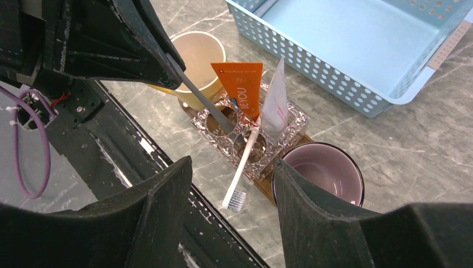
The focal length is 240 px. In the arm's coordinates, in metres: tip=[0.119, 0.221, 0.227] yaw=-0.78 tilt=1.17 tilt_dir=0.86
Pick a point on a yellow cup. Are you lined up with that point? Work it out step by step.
Yellow cup: pixel (199, 47)
Going straight down, the gripper lands at: (254, 181)
Error right in the image ~ -0.066 m
Error up in the image ~ 0.168 m
Image right, in the arm's axes = (cos(yaw), sin(yaw)) = (cos(-0.78), sin(-0.78)) = (0.711, -0.703)
Image up, in the arm's axes = (-sin(yaw), cos(yaw)) = (0.703, 0.711)
Move = error right * image right + error up * image up = -0.066 * (0.711, -0.703) + 0.168 * (0.703, 0.711) = (0.071, 0.166) m
Target = tip + move = (0.119, 0.221) + (0.071, 0.166) = (0.190, 0.387) m
Distance to move = sqrt(0.071**2 + 0.166**2) = 0.181 m
Lined up (within 0.02 m)? 0.181 >= 0.02, so no
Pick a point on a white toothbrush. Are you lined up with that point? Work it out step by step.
White toothbrush: pixel (233, 200)
Going straight down, the gripper lands at: (254, 181)
Error right in the image ~ -0.014 m
Error up in the image ~ -0.020 m
Image right, in the arm's axes = (cos(yaw), sin(yaw)) = (cos(-0.78), sin(-0.78)) = (0.711, -0.703)
Image up, in the arm's axes = (-sin(yaw), cos(yaw)) = (0.703, 0.711)
Move = error right * image right + error up * image up = -0.014 * (0.711, -0.703) + (-0.020) * (0.703, 0.711) = (-0.024, -0.004) m
Target = tip + move = (0.119, 0.221) + (-0.024, -0.004) = (0.095, 0.217) m
Distance to move = sqrt((-0.024)**2 + (-0.004)**2) = 0.024 m
Lined up (within 0.02 m)? 0.024 >= 0.02, so no
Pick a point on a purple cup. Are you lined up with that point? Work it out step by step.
Purple cup: pixel (317, 159)
Going straight down, the gripper lands at: (254, 181)
Error right in the image ~ 0.070 m
Error up in the image ~ 0.026 m
Image right, in the arm's axes = (cos(yaw), sin(yaw)) = (cos(-0.78), sin(-0.78)) = (0.711, -0.703)
Image up, in the arm's axes = (-sin(yaw), cos(yaw)) = (0.703, 0.711)
Move = error right * image right + error up * image up = 0.070 * (0.711, -0.703) + 0.026 * (0.703, 0.711) = (0.068, -0.031) m
Target = tip + move = (0.119, 0.221) + (0.068, -0.031) = (0.187, 0.190) m
Distance to move = sqrt(0.068**2 + (-0.031)**2) = 0.075 m
Lined up (within 0.02 m)? 0.075 >= 0.02, so no
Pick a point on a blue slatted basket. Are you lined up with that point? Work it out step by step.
Blue slatted basket: pixel (360, 44)
Going straight down, the gripper lands at: (254, 181)
Error right in the image ~ 0.165 m
Error up in the image ~ 0.225 m
Image right, in the arm's axes = (cos(yaw), sin(yaw)) = (cos(-0.78), sin(-0.78)) = (0.711, -0.703)
Image up, in the arm's axes = (-sin(yaw), cos(yaw)) = (0.703, 0.711)
Move = error right * image right + error up * image up = 0.165 * (0.711, -0.703) + 0.225 * (0.703, 0.711) = (0.275, 0.044) m
Target = tip + move = (0.119, 0.221) + (0.275, 0.044) = (0.394, 0.265) m
Distance to move = sqrt(0.275**2 + 0.044**2) = 0.278 m
Lined up (within 0.02 m)? 0.278 >= 0.02, so no
